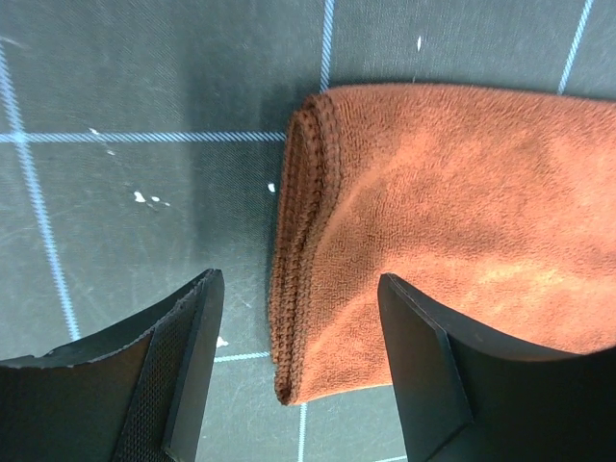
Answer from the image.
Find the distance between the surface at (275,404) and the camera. Estimated at 8 in.
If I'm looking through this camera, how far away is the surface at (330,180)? Close to 5 in.
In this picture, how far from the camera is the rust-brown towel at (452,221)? Around 6 in.
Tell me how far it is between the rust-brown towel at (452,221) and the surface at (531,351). Approximately 4 in.
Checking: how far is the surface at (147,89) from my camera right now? That's 5 in.
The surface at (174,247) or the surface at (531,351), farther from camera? Probably the surface at (174,247).
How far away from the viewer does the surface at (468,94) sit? I'd say 5 in.
